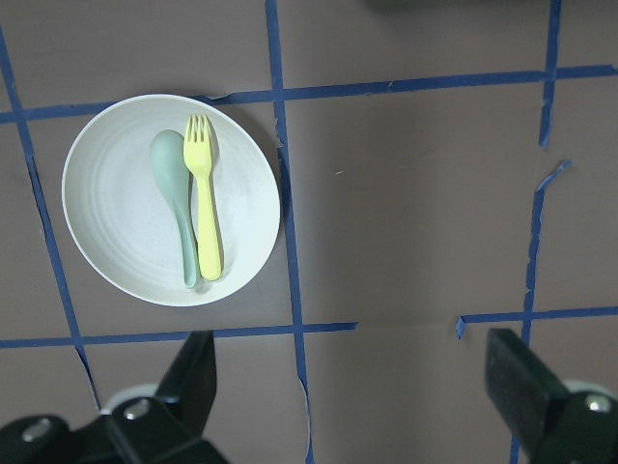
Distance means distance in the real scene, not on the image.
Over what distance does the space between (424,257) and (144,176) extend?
282mm

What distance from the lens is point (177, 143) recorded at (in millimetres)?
413

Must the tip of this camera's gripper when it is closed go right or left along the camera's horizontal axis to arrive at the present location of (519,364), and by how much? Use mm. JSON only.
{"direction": "right", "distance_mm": 42}

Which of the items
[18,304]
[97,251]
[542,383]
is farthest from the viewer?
[18,304]

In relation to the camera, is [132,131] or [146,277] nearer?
[132,131]

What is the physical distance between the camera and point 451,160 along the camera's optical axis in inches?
16.50

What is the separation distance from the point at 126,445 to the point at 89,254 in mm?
381

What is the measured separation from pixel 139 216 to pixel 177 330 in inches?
5.08

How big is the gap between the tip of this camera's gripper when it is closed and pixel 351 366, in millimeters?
350

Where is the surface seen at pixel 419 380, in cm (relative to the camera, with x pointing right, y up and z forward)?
(11.3, -16.4, 49.5)

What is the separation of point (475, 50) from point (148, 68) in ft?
0.94

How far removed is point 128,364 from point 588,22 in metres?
0.56

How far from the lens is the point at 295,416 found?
0.51 meters

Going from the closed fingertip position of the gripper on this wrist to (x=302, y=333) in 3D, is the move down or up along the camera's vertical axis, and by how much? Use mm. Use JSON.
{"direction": "down", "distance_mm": 70}

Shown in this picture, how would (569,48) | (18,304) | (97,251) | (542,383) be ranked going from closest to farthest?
(542,383) → (569,48) → (97,251) → (18,304)

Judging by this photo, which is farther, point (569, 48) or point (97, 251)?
point (97, 251)

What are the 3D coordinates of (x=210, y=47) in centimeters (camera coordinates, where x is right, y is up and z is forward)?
(-9.2, 15.9, 39.2)

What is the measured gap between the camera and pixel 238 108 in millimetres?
408

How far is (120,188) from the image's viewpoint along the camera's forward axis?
16.84 inches

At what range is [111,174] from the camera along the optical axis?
16.60 inches

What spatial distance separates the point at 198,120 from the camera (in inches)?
15.70

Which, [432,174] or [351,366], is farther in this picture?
[351,366]

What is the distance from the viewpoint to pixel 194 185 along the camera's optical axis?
1.416 feet

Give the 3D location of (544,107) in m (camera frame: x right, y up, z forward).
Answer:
(0.203, 0.110, 0.403)

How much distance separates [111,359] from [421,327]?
0.34 m

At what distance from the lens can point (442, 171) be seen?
1.386 feet

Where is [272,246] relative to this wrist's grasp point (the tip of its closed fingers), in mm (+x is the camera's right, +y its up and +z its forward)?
(-52, 24, 261)
